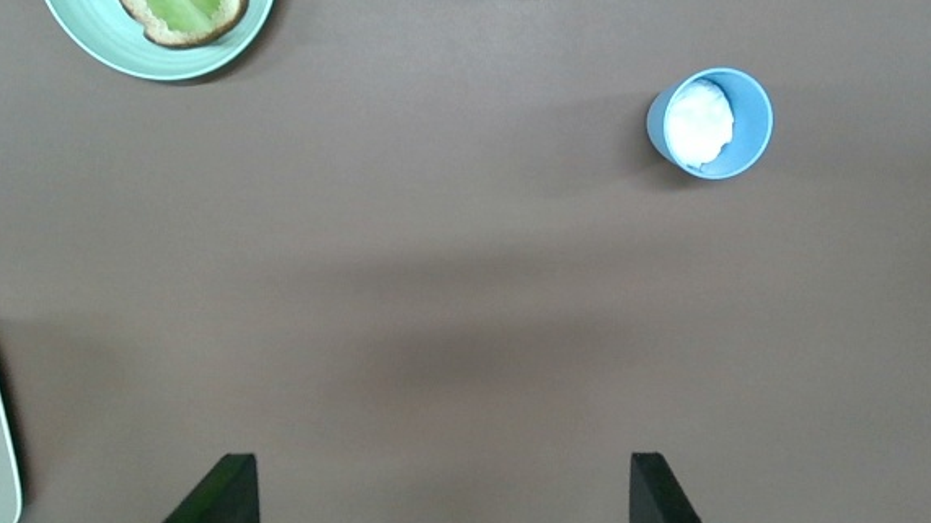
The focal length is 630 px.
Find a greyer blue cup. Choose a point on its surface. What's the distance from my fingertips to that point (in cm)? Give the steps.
Where the fingertips would meet: pixel (446, 467), depth ≈ 16.4 cm
Greyer blue cup: pixel (747, 98), depth ≈ 50.0 cm
Ahead = object depth - fingertip depth = 50.0 - 16.4 = 33.6 cm
Right of the fingertips ≈ 21.8 cm
Down from the fingertips ≈ -16.6 cm
Straight-line distance = sqrt(ahead^2 + right^2 + down^2) = sqrt(33.6^2 + 21.8^2 + (-16.6)^2) = 43.4 cm
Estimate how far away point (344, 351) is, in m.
0.596
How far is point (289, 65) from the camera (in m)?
0.547
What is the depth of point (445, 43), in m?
0.544
